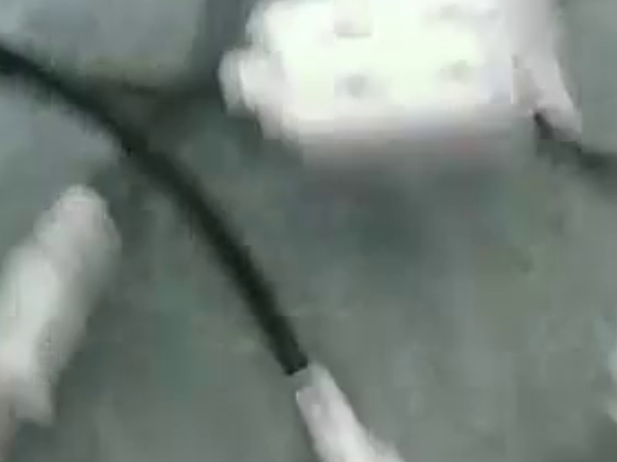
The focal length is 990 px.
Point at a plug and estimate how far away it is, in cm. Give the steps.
Position in the image: (427, 60)
Edge pixels: (231, 104), (556, 29)
Apparent size = √((556 - 231)² + (104 - 29)²) = 334 px
Actual size ≈ 7.3 cm
Depth = focal length × actual size / apparent size = 990 × 7.3 / 334 = 21.6 cm
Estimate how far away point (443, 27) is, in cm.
20.3
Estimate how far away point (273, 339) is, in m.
0.215
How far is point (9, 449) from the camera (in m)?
0.207
